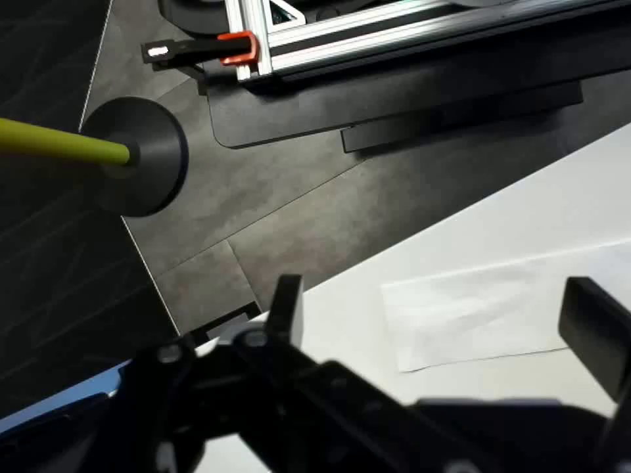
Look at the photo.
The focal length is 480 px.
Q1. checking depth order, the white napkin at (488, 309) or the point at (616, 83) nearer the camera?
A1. the white napkin at (488, 309)

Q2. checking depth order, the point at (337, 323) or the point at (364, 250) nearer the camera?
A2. the point at (337, 323)

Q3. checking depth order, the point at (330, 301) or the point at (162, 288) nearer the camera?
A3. the point at (330, 301)

